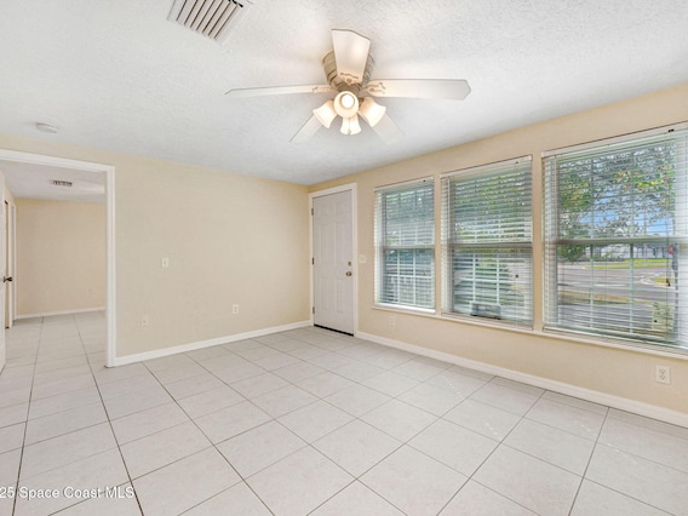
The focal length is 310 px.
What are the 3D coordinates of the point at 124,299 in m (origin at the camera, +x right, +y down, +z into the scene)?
(-2.40, 0.46, 3.47)

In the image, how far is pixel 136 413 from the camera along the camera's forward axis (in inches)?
93.1

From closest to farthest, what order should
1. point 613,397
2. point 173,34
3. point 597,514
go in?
point 597,514 < point 173,34 < point 613,397

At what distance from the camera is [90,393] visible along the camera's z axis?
9.00 ft

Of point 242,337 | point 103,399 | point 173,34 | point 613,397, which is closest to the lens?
point 173,34

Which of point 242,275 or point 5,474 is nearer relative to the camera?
point 5,474

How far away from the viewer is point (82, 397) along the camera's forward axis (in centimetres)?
265

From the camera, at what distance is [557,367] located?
98.3 inches

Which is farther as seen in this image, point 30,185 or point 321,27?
point 30,185

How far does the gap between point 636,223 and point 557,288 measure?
0.72 m

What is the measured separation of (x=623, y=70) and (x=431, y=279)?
7.55ft

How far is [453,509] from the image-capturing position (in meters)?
1.41

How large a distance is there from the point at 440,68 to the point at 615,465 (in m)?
2.50

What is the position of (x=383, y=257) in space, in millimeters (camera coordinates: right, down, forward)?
(535, -6, 4038)

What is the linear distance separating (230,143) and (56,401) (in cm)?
266

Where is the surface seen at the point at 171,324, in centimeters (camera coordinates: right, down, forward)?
(-206, 80, 378)

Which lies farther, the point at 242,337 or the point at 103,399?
the point at 242,337

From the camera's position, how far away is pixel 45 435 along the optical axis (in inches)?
83.0

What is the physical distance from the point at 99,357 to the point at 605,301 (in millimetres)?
5144

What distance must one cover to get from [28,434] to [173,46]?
2622 mm

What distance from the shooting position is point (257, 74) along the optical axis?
1919 millimetres

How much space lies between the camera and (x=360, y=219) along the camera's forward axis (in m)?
4.22

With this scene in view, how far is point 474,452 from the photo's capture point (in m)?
1.80
